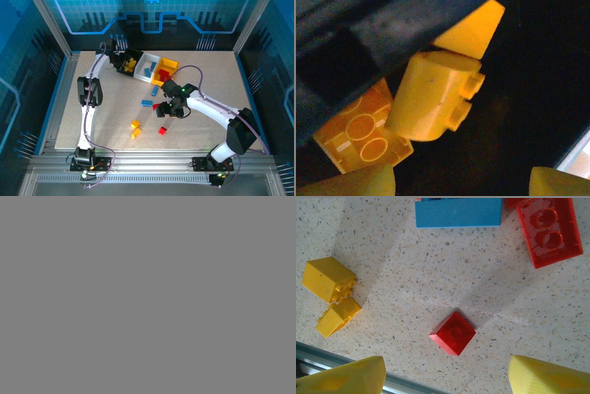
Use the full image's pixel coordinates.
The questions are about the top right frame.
Query: How far does the hand need to go straight ahead to be even with the black bin located at column 557, row 45 in centimeters? Round it. Return JSON.
Result: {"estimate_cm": 9}
Query: What direction, left or right, puts the gripper in line with the black bin located at column 557, row 45? Return JSON.
Result: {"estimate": "right"}
Query: How big a vertical shift, in the end effector's frame, aims the gripper at the black bin located at column 557, row 45 in centimeters? Round it. Return JSON. Count down as positive.
Result: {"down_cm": -2}
